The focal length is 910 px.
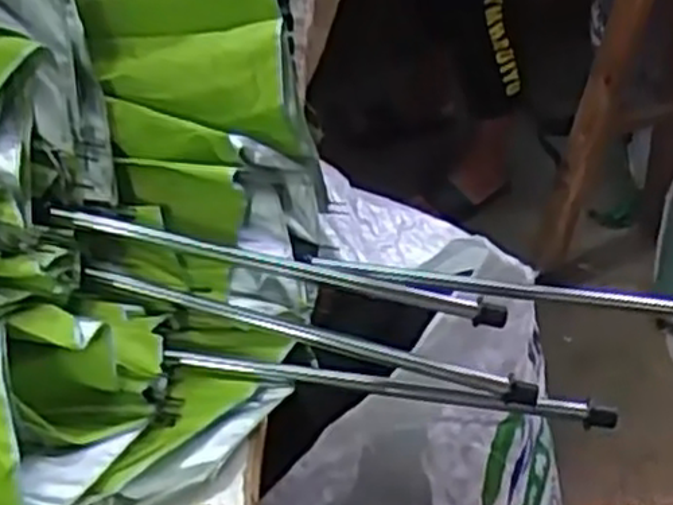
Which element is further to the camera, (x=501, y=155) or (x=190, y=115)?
(x=501, y=155)

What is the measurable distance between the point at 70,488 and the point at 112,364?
0.202 ft

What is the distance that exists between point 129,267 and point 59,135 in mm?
84

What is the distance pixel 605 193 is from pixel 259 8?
140.4 centimetres

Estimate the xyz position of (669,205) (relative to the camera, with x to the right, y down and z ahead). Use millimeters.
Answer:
(564, -79, 1477)

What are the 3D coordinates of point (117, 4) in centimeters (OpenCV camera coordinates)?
(-12.0, -13.8, 52.2)

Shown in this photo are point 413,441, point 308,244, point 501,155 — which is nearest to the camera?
point 308,244

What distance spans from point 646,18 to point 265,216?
0.94 meters

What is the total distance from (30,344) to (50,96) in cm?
12.5

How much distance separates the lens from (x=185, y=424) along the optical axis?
0.48 metres

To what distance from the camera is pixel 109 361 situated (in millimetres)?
459

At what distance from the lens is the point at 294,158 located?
1.801 ft

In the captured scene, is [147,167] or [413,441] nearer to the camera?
[147,167]

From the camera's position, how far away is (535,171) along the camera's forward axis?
1.79 m

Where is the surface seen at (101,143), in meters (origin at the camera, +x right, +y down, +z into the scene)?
(-0.125, -0.059, 0.508)

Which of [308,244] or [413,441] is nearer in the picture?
[308,244]

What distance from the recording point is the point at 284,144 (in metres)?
0.54

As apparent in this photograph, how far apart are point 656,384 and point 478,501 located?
0.78 meters

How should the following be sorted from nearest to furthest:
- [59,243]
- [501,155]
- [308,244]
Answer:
[59,243]
[308,244]
[501,155]

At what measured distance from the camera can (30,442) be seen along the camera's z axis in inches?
17.31

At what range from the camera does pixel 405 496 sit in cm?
65.0

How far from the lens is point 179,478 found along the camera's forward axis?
1.492 ft

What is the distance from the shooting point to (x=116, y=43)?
20.99 inches
